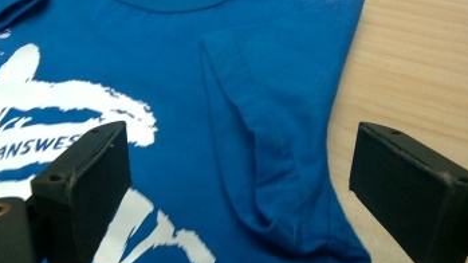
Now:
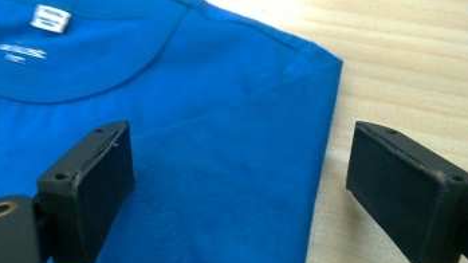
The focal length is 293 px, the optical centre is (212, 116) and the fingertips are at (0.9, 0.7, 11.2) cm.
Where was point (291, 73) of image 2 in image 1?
[329, 2]
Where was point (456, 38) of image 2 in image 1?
out of view
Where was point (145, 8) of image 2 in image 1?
out of view
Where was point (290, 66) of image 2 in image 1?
[328, 0]
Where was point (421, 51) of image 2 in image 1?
[421, 4]
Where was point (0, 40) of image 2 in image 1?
out of view
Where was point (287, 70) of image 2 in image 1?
[325, 2]
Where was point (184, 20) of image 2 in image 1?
out of view
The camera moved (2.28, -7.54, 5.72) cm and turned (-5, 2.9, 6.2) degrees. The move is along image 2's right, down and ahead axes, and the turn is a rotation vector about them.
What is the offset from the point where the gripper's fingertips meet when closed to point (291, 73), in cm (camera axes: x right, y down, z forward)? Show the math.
Match in image 1: (329, 2)
Lens distortion: small
Corrected for the turn = (329, 2) rotated by (5, -2.9, -6.2) degrees = (302, -38)
Parallax in y = -38 - 73 = -111 px
Pixels from centre = -38 - 116 = -154 px
Depth = (focal length · move down - pixels from centre · move ahead) / parallax = (293 · (-7.54) - (-154) · 5.72) / (-111) = (-2209.22 - (-880.88)) / (-111) = -1328.34 / (-111) = 12.0 cm
Right of the camera = (x - centre x) · depth / focal length = (291 - 212) · 12.0 / 293 = 3.2 cm
Down from the camera = (y - centre y) · depth / focal length = (73 - 116) · 12.0 / 293 = -1.8 cm
Offset = (right, down, depth) - fingertips = (3.2, -1.8, 12.0) - (0.9, 0.7, 11.2) = (2.3, -2.5, 0.8) cm
Is that point where the fingertips would close? no
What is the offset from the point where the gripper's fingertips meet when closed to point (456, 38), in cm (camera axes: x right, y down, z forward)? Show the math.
Match in image 1: out of view, so can't triangulate
Estimated depth ≈ 13.6 cm
Right of the camera ≈ 11.5 cm
Down from the camera ≈ -3.7 cm
Offset = (right, down, depth) - fingertips = (11.5, -3.7, 13.6) - (0.9, 0.7, 11.2) = (10.6, -4.4, 2.4) cm
Is that point where the fingertips would close? no
